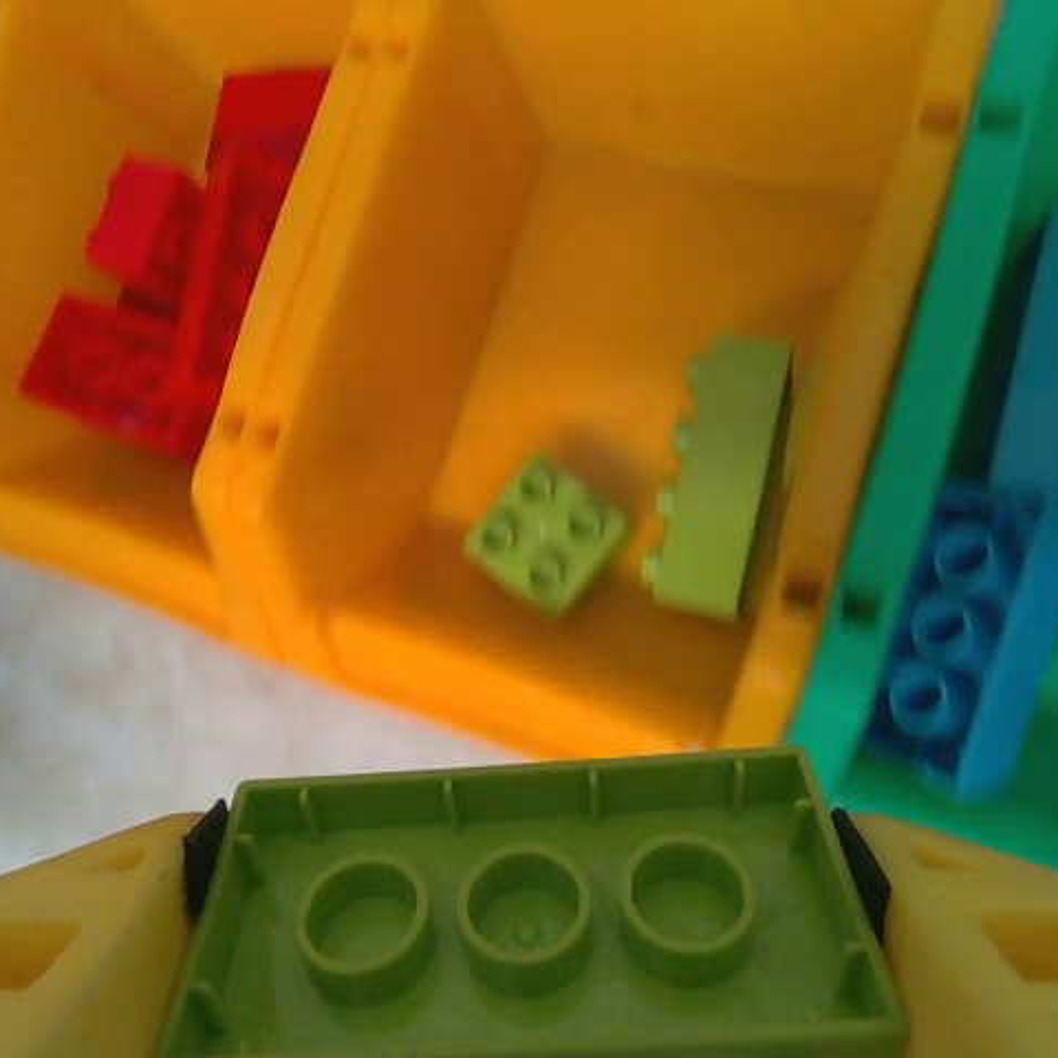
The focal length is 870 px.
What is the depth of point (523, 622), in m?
0.24
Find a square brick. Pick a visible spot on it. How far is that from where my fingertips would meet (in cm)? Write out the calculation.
Where the fingertips would meet: at (528, 866), depth ≈ 9.3 cm
Square brick: at (545, 536), depth ≈ 22.1 cm
Ahead = object depth − fingertip depth = 22.1 − 9.3 = 12.8 cm
Right of the fingertips ≈ 0.5 cm
Down from the fingertips ≈ -3.6 cm
Distance = √(ahead² + right² + down²) = √(12.8² + 0.5² + (-3.6)²) = 13.3 cm
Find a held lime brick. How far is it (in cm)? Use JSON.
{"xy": [534, 913], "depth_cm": 8.5}
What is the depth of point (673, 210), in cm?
24.3
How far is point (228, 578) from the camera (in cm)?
20.6
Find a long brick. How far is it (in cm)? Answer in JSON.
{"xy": [726, 472], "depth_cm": 19.9}
